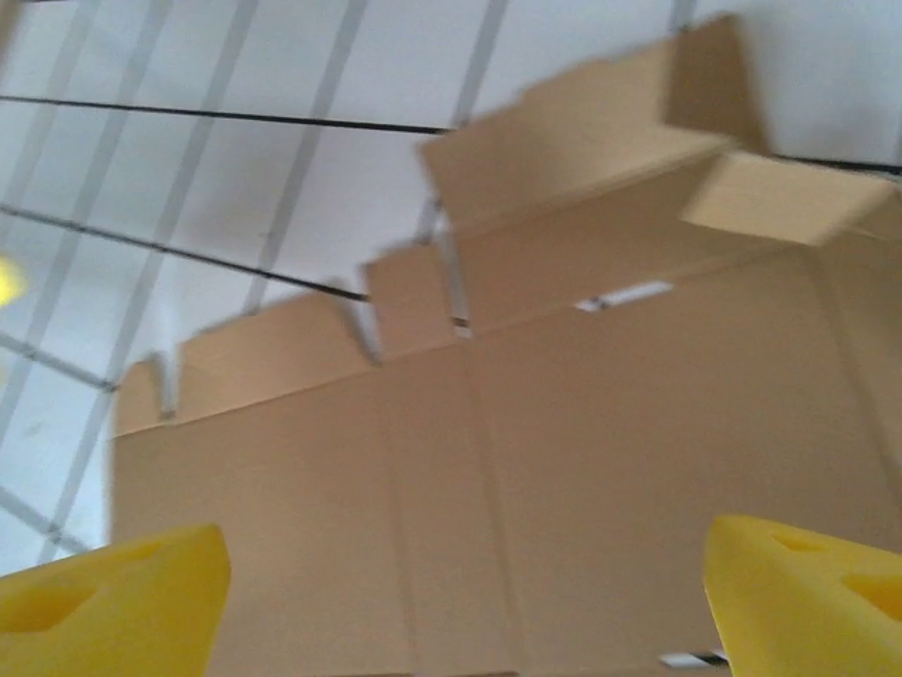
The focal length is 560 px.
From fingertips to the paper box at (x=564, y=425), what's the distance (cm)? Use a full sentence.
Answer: The distance separating the paper box at (x=564, y=425) from the fingertips is 16.0 cm.
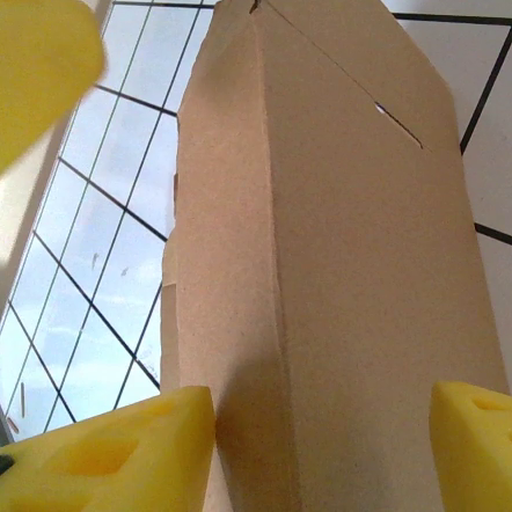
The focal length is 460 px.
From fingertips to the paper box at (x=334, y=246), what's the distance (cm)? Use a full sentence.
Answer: The distance separating the paper box at (x=334, y=246) from the fingertips is 3.6 cm.
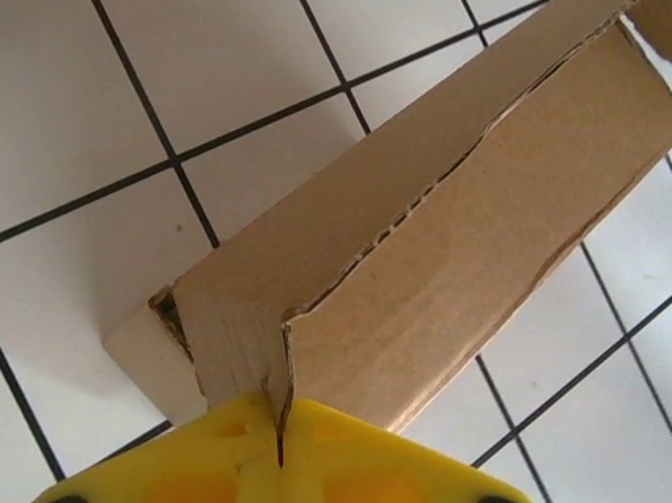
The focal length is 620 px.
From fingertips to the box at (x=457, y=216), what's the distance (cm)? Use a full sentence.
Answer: The distance separating the box at (x=457, y=216) from the fingertips is 6.7 cm.
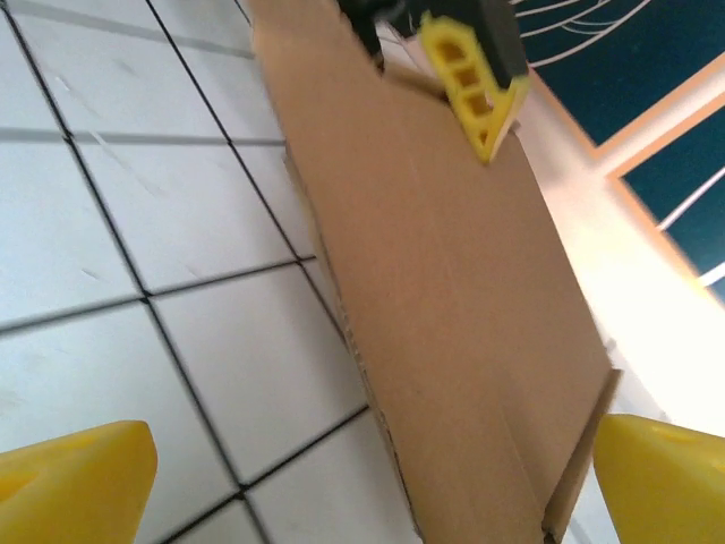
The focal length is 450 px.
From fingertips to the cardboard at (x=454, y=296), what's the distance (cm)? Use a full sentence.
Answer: The distance separating the cardboard at (x=454, y=296) from the fingertips is 6.4 cm.
